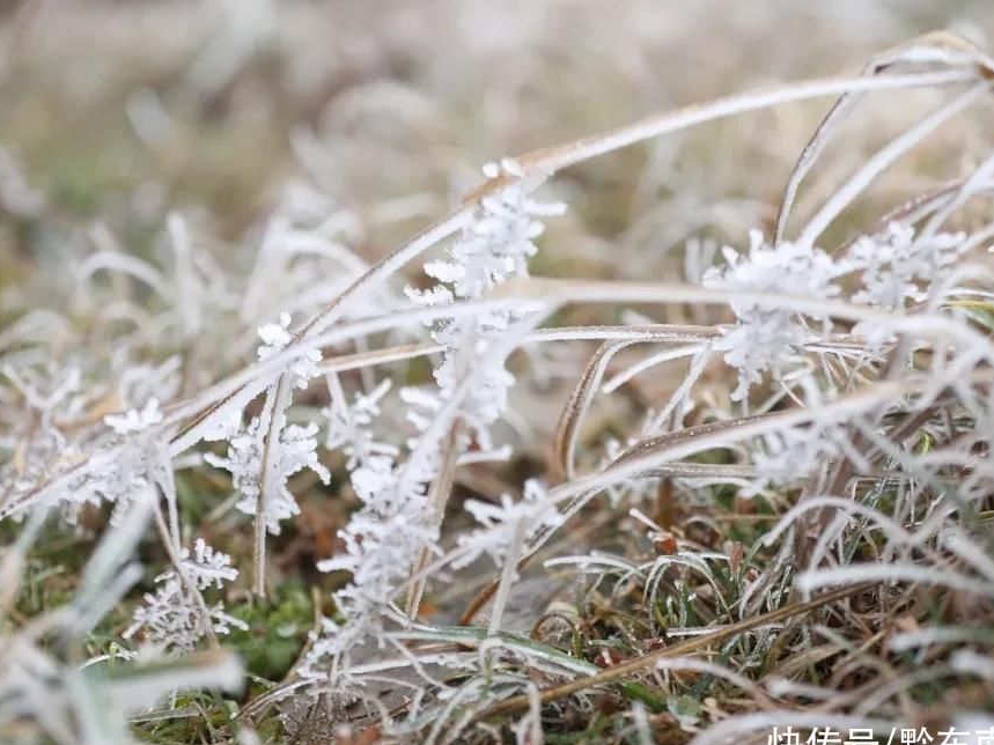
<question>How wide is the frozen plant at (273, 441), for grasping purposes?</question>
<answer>Approximately 2.0 centimeters</answer>
